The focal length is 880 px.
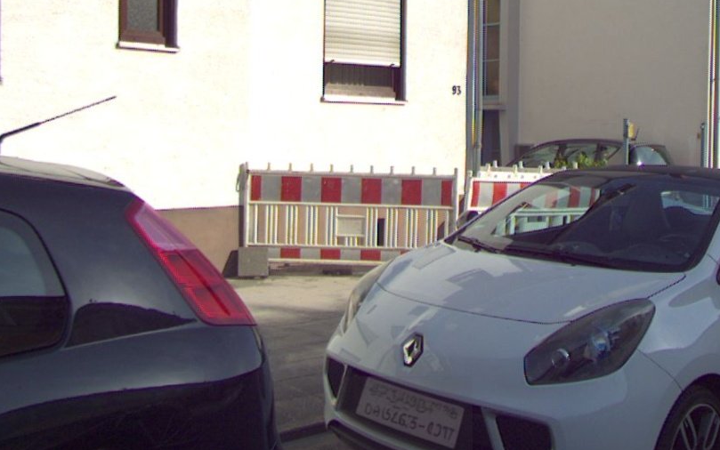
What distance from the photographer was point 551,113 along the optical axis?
18.1m

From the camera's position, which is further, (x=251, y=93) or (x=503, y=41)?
(x=503, y=41)

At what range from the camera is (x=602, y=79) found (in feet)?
56.2

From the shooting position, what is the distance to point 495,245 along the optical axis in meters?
4.31

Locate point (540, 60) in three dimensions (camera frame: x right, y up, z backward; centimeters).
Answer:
(376, 329, -1820)

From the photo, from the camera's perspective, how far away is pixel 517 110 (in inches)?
733

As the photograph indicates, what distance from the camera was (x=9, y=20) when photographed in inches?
288

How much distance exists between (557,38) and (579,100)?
133 centimetres

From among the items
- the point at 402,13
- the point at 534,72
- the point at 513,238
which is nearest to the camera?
the point at 513,238

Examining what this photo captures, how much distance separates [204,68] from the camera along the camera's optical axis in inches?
333

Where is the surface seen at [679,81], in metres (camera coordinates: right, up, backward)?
(5.82, 2.52, -15.95)

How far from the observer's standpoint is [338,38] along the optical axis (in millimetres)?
9784

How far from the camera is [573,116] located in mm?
17680

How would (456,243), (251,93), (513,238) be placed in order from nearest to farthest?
(513,238), (456,243), (251,93)

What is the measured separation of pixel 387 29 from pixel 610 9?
27.3ft

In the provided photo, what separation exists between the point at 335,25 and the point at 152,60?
2384 millimetres

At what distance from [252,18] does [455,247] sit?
5464mm

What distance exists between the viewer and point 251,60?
907 cm

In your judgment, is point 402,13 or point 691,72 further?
point 691,72

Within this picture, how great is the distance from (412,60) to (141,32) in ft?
11.6

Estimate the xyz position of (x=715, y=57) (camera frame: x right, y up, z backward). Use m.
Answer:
(6.32, 2.86, -15.53)

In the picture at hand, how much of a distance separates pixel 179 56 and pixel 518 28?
459 inches

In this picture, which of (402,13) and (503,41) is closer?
(402,13)
